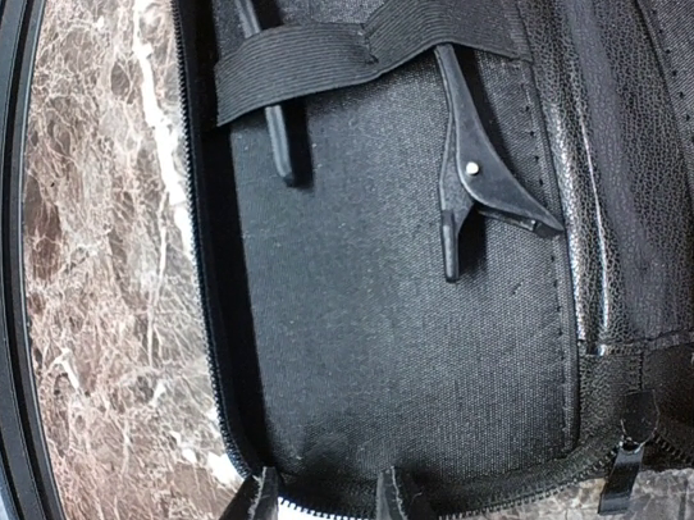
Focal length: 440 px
Question: Work out how far the spot at pixel (0, 502) is from the camera's viewpoint. (Unit: centimeters) A rough figure will do. Reply in plain English.
Answer: I'd say 15 centimeters.

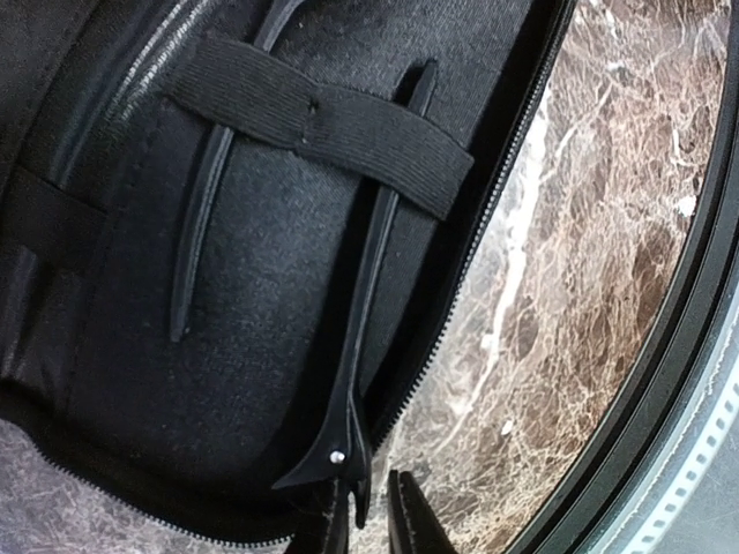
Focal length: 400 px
Question: Work out how far the spot at pixel (64, 134) is from the camera's viewpoint. (Unit: centimeters) A rough figure will do. Reply in plain English.
Answer: I'd say 8 centimeters.

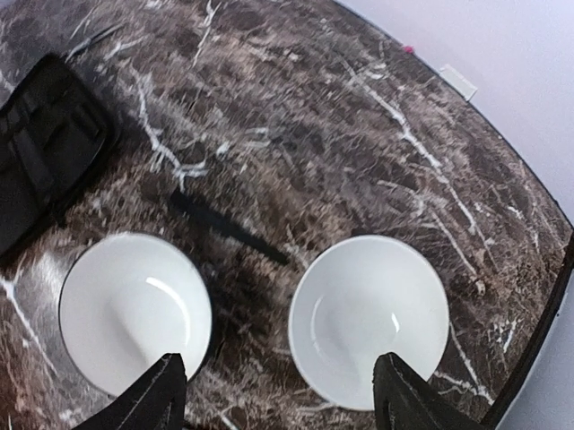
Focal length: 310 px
Question: Work out how far the spot at pixel (469, 130) is from the camera's viewpoint. (Unit: centimeters) A rough figure will do. Reply in plain English.
Answer: I'd say 35 centimeters.

